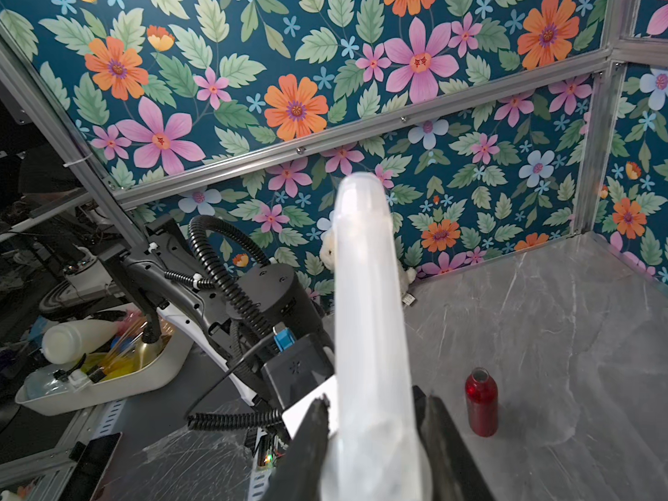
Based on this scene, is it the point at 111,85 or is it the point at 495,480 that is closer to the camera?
the point at 495,480

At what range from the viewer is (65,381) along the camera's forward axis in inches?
29.35

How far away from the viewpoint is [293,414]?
0.157 metres

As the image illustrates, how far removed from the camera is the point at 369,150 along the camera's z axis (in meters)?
0.644

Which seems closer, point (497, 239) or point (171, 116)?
point (171, 116)

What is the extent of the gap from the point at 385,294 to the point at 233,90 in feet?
1.937

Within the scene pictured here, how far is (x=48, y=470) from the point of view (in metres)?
0.701

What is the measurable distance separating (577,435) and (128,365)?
35.51 inches

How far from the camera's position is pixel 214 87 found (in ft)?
1.873

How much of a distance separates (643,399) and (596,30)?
61.9 cm

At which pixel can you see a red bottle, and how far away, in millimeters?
[482, 409], 441 millimeters

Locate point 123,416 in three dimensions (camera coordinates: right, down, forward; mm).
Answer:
(-456, 341, 751)

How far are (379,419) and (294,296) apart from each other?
7.36 inches

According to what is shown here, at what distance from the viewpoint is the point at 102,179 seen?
0.639 m

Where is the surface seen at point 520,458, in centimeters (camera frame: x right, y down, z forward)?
(28.2, 29.2, 44.5)

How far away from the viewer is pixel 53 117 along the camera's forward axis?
566mm

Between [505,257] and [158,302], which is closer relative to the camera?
[158,302]

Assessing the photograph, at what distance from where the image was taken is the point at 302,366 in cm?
16.8
